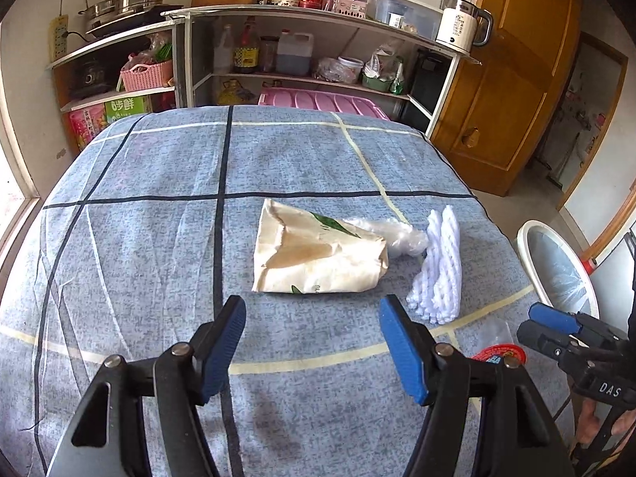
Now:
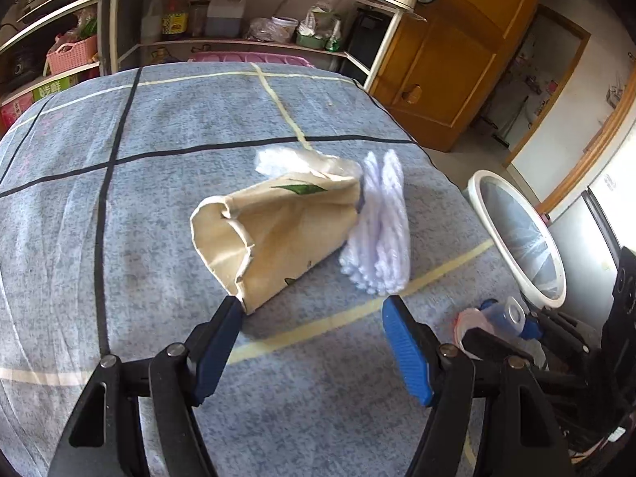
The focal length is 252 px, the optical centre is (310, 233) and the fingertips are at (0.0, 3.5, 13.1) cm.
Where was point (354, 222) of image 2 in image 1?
[420, 268]
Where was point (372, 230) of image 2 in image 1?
[431, 273]
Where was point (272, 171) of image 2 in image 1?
[364, 222]
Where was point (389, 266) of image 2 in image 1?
[442, 300]
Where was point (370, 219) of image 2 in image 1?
[430, 264]
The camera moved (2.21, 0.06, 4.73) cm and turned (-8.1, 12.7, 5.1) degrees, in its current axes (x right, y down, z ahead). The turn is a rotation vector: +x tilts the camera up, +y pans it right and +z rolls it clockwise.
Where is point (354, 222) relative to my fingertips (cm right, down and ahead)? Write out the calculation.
Same point in image 1: (420, 268)
Lens distortion: small
With the camera's turn undone = (420, 268) rotated by (8.1, -12.7, -5.1) degrees = (359, 224)
Shift in x = 359 - 354 = 5 px, too small to triangulate
Estimated depth ≈ 14.9 cm
Right of the camera = (x - centre x) * depth / focal length = (354 - 310) * 14.9 / 252 = 2.6 cm
Down from the camera = (y - centre y) * depth / focal length = (222 - 233) * 14.9 / 252 = -0.7 cm
Offset = (right, down, depth) - fingertips = (2.6, -0.7, 14.9) - (0.0, 3.5, 13.1) = (2.6, -4.2, 1.8) cm
Between the fingers? no
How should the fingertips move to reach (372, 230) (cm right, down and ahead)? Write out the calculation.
Same point in image 1: (431, 273)
Lens distortion: small
With the camera's turn undone = (431, 273) rotated by (8.1, -12.7, -5.1) degrees = (368, 228)
Shift in x = 368 - 372 = -4 px, too small to triangulate
Estimated depth ≈ 15.0 cm
Right of the camera = (x - centre x) * depth / focal length = (372 - 310) * 15.0 / 252 = 3.7 cm
Down from the camera = (y - centre y) * depth / focal length = (230 - 233) * 15.0 / 252 = -0.2 cm
Offset = (right, down, depth) - fingertips = (3.7, -0.2, 15.0) - (0.0, 3.5, 13.1) = (3.7, -3.7, 1.9) cm
Between the fingers? no
